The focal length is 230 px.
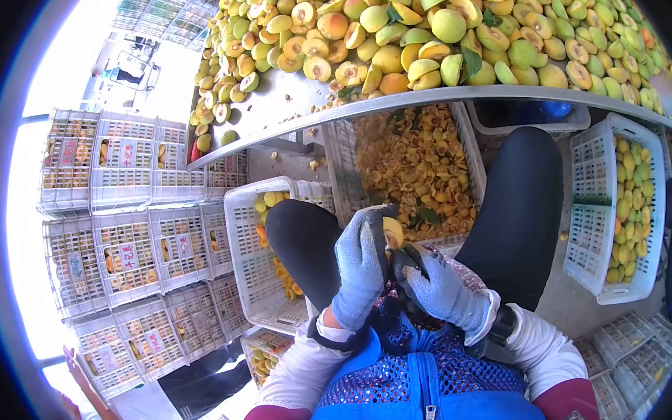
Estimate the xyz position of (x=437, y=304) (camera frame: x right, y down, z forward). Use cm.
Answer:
(11.4, 10.9, 22.8)

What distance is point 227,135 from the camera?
574 millimetres

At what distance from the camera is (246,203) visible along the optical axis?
2.975 feet

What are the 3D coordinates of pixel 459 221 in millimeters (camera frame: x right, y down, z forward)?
(363, 32, 607)

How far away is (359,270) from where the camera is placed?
0.253m

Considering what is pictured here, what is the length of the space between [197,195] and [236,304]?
60.2 centimetres

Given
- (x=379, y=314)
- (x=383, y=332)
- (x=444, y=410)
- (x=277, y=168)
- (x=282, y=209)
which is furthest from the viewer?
(x=277, y=168)

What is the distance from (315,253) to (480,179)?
37.6 centimetres

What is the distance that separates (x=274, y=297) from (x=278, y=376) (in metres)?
0.753

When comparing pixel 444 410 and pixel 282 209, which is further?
pixel 282 209

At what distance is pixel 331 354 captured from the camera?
0.277 meters

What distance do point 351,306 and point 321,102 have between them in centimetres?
39.4

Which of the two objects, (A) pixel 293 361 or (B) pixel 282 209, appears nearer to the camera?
(A) pixel 293 361

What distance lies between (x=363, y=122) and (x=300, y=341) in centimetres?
65.6

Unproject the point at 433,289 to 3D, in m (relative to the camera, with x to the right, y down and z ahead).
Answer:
(0.109, 0.090, 0.232)

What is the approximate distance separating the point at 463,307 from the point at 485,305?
0.116 ft

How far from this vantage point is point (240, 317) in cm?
108.9

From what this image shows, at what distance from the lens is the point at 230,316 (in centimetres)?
103.8

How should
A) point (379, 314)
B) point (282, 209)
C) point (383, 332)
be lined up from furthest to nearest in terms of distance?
1. point (282, 209)
2. point (379, 314)
3. point (383, 332)

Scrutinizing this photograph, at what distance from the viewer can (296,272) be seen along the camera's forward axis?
1.481 ft

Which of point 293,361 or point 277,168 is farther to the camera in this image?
point 277,168

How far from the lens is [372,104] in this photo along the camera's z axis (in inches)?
13.70

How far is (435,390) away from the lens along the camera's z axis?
0.151 meters
